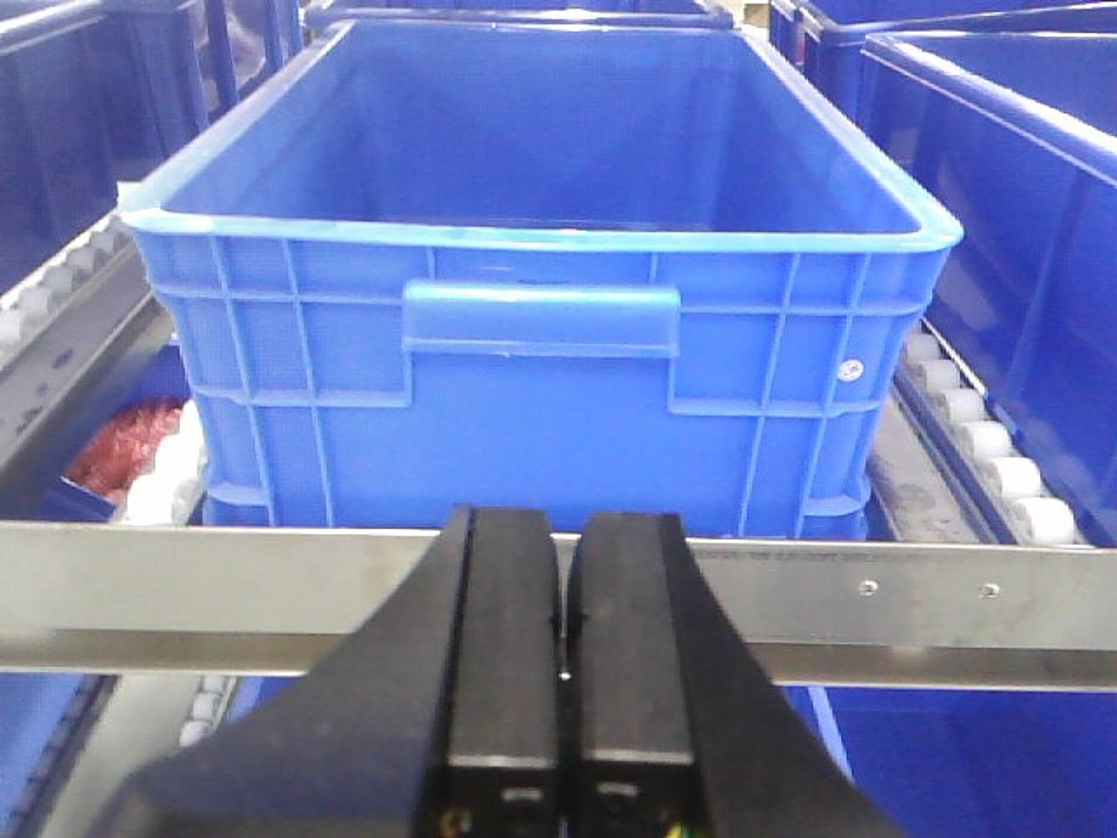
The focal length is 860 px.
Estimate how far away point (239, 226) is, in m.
0.320
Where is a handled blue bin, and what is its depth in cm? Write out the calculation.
Position in the image: (540, 297)
Edge pixels: (147, 268), (931, 285)
Size in pixels = sqrt((931 - 147)^2 + (285 - 268)^2) = 784 px
Real size ≈ 30.2 cm
Depth = focal length * real size / size in pixels = 860 * 30.2 / 784 = 33.1 cm
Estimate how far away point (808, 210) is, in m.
0.480
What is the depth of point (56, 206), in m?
0.647
